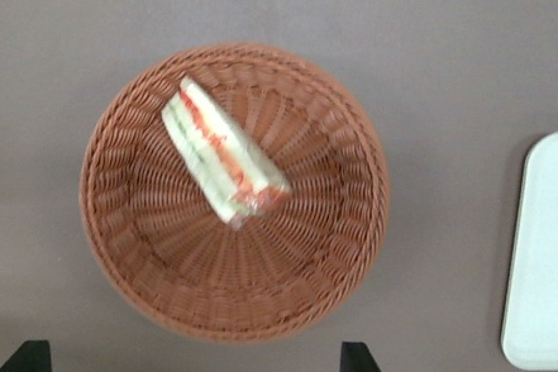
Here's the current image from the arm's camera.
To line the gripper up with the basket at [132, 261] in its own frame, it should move 9cm left and 8cm down.
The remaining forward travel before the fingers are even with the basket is 34cm.
